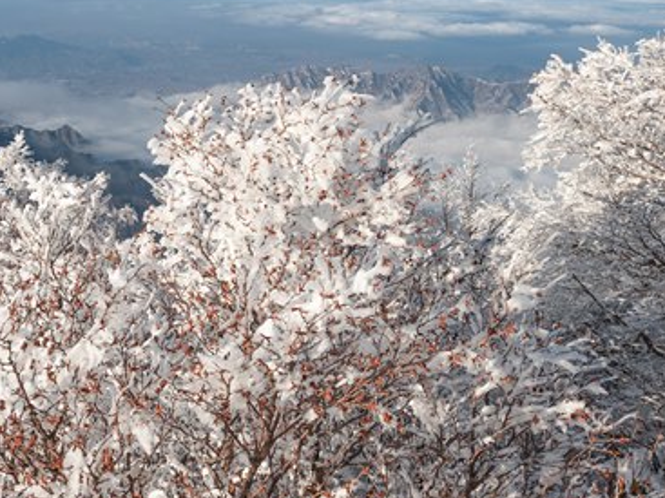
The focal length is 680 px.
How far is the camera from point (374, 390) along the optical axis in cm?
709

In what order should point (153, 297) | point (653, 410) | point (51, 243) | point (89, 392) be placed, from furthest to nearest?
point (653, 410), point (51, 243), point (153, 297), point (89, 392)

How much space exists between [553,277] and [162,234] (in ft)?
38.9

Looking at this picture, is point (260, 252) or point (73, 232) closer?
point (260, 252)

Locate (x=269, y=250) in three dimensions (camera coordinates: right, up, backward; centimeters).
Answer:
(-74, -1, -760)

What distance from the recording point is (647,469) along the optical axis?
14.9 meters

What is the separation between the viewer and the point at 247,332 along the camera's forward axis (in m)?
7.18

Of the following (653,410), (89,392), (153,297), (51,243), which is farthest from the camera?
(653,410)

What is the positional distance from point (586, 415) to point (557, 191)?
16119 millimetres

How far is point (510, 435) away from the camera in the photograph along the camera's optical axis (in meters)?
11.0

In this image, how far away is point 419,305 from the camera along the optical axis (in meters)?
10.9

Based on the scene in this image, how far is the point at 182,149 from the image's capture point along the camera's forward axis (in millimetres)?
9206

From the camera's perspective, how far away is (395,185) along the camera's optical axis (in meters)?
8.22

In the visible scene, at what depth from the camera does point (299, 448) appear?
7.25 meters

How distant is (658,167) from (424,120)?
8671 mm

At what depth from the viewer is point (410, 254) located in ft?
29.0

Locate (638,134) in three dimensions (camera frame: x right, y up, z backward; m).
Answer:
(7.24, 2.92, -18.65)

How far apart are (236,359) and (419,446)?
4947 millimetres

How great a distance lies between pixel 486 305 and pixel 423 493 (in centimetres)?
334

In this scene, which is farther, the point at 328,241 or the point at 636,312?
the point at 636,312

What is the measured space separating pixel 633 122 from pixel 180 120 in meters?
13.2

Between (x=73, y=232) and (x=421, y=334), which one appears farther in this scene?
(x=73, y=232)

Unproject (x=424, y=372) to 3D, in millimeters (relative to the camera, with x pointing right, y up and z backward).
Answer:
(931, -1341, -8272)
